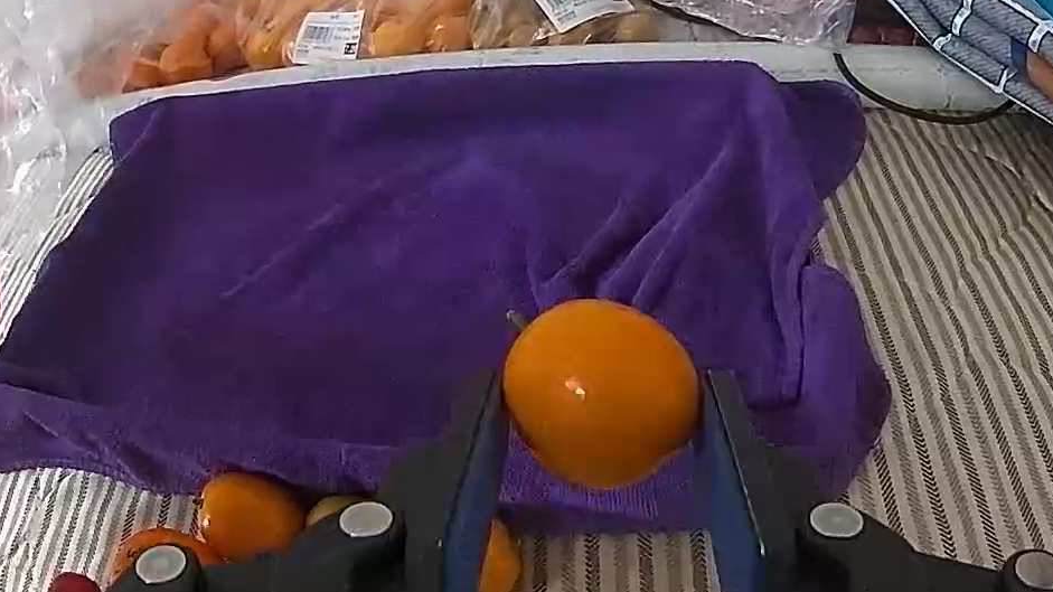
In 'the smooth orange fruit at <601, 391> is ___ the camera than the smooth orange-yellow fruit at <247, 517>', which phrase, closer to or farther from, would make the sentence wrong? farther from
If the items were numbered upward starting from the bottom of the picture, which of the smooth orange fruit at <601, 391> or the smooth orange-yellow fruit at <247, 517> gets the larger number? the smooth orange fruit
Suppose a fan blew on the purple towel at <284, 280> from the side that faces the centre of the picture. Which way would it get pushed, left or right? left
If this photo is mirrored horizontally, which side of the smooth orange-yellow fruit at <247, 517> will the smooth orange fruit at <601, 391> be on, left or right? left
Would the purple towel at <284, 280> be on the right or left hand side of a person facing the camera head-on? right
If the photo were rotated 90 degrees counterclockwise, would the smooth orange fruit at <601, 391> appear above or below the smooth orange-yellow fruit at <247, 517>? above
